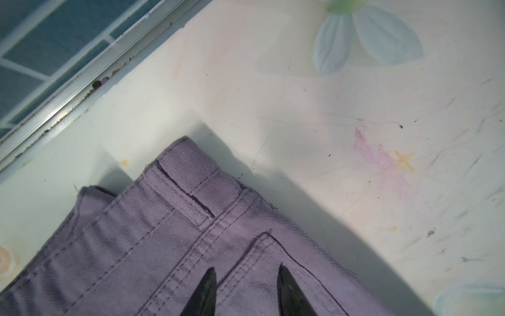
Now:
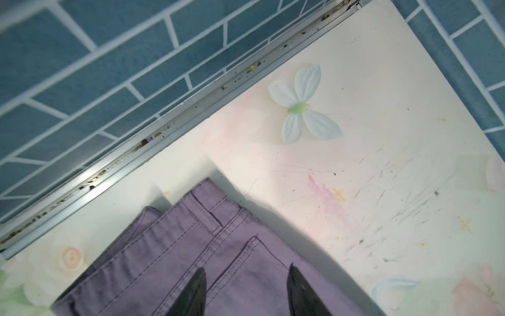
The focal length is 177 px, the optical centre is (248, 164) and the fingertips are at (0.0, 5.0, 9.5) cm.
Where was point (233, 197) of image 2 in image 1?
[231, 168]
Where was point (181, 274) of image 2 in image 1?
[151, 290]
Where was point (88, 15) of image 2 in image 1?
out of view
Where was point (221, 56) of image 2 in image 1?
out of view
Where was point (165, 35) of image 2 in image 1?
out of view
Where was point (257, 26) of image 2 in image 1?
out of view
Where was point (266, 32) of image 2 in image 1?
out of view
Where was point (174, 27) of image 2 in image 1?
out of view
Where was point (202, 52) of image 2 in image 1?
out of view
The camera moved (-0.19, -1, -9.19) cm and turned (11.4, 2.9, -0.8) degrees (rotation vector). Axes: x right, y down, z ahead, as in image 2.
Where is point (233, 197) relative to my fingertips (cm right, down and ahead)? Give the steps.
Same point in image 1: (231, 168)
Lens distortion: small
Without the rotation = (231, 168) rotated by (-11.4, -2.9, 0.8) degrees = (221, 204)
Shift in x = 221 - 233 = -12 px
Pixels from centre = 221 - 248 = -27 px
Depth = (focal length * move right - pixels from centre * move ahead) / shift = (177 * (-0.19) - (-27) * (-9.19)) / (-12) = (-33.63 - 248.13) / (-12) = -281.76 / (-12) = 23.5 cm
Right of the camera ~ -2.0 cm
Down from the camera ~ 4.1 cm
Offset = (right, down, depth) - fingertips = (-2.0, 4.1, 23.5) - (0.0, 5.0, 9.5) = (-2.0, -0.9, 14.0) cm
Between the fingers? no
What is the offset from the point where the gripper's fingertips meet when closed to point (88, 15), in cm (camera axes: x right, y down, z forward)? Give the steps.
Same point in image 1: out of view, so can't triangulate
Depth by eye ~ 11.4 cm
Right of the camera ~ -10.3 cm
Down from the camera ~ -9.0 cm
Offset = (right, down, depth) - fingertips = (-10.3, -9.0, 11.4) - (0.0, 5.0, 9.5) = (-10.3, -14.0, 1.9) cm
Between the fingers? no
